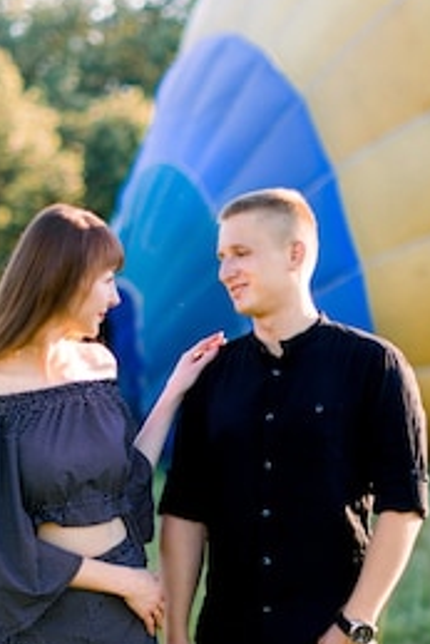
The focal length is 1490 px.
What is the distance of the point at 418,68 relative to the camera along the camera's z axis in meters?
5.87

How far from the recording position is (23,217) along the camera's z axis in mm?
26132

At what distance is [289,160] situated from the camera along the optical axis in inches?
237

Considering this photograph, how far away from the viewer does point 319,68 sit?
6.08m

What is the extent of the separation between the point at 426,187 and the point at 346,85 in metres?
0.55

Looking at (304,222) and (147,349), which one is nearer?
(304,222)

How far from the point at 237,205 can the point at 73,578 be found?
73 centimetres

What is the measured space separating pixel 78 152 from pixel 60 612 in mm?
26318

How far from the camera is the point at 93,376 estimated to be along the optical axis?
2.73 metres

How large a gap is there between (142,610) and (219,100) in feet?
13.2

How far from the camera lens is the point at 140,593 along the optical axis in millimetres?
2599

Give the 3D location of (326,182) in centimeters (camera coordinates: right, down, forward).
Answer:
(44, -55, 596)

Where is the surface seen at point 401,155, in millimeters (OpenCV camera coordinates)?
(725, -643, 5857)

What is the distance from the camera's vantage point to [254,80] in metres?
6.29

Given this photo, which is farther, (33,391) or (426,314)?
(426,314)

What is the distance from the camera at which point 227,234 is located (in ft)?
8.80

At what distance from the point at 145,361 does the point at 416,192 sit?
1368 mm

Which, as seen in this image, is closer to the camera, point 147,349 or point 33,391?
point 33,391

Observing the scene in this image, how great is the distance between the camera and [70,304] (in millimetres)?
2608

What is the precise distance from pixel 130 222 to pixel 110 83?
1181 inches

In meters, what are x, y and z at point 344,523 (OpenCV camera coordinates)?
(0.23, 0.36, 2.66)
